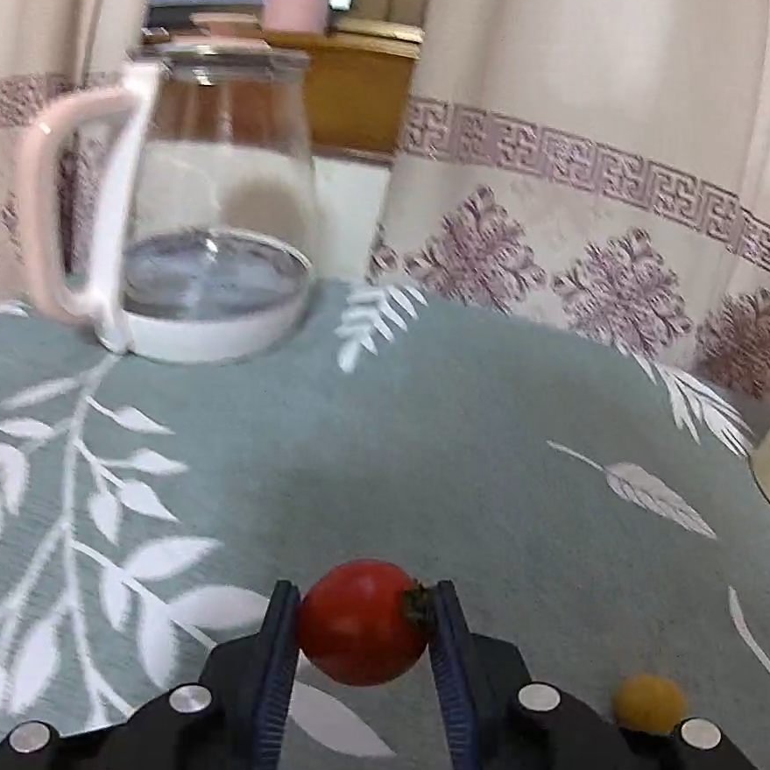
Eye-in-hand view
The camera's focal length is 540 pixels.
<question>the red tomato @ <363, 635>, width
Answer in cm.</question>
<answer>around 2.8 cm</answer>
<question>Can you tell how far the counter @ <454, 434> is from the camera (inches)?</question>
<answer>around 11.3 in</answer>
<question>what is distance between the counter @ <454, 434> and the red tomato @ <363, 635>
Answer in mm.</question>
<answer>around 193 mm</answer>
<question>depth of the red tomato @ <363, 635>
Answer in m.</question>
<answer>around 0.109 m</answer>
